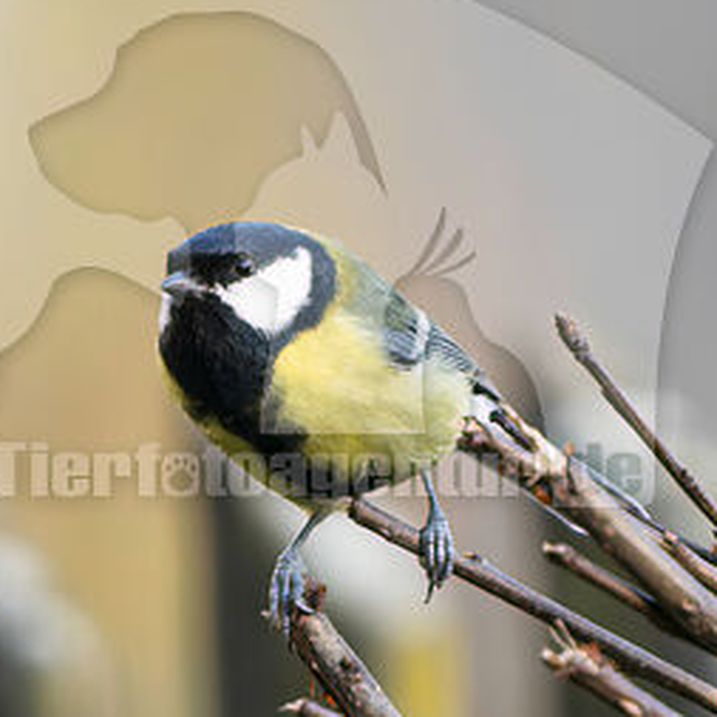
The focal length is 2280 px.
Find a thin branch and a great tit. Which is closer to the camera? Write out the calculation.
Thin branch: at (667, 681), depth ~ 36.4 cm
Great tit: at (313, 378), depth ~ 45.4 cm
Depths: 36.4 < 45.4
Answer: thin branch
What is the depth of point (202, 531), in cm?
55.2
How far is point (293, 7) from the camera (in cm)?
55.5
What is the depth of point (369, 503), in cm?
47.7
